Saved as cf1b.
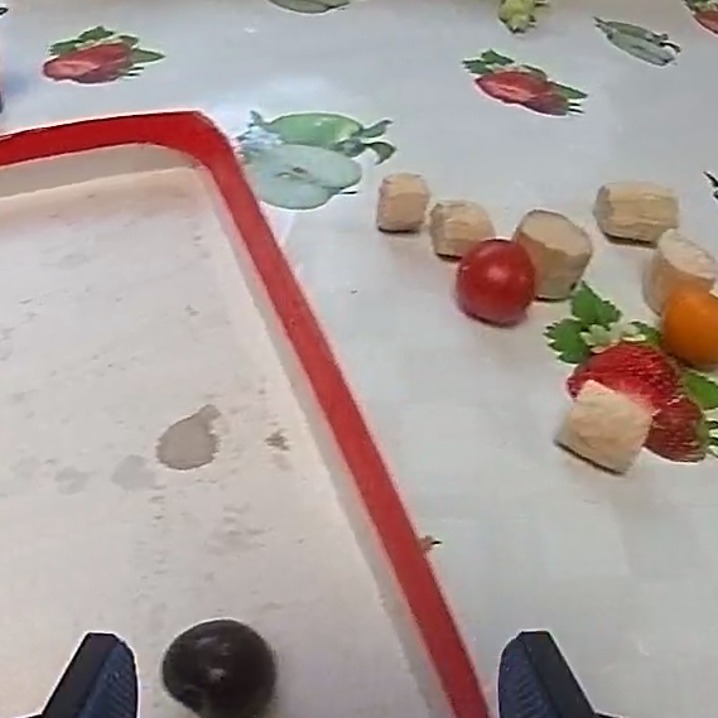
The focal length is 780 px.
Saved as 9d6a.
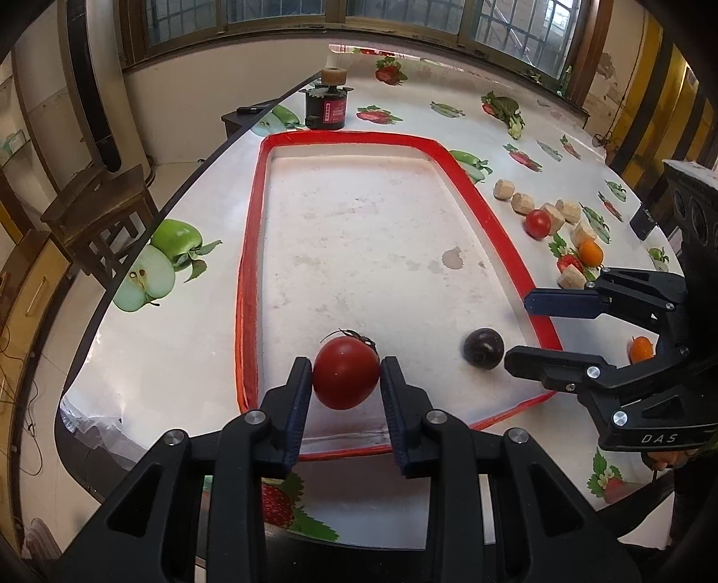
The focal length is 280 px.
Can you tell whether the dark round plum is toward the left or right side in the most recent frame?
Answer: right
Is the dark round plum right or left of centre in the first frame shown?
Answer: left
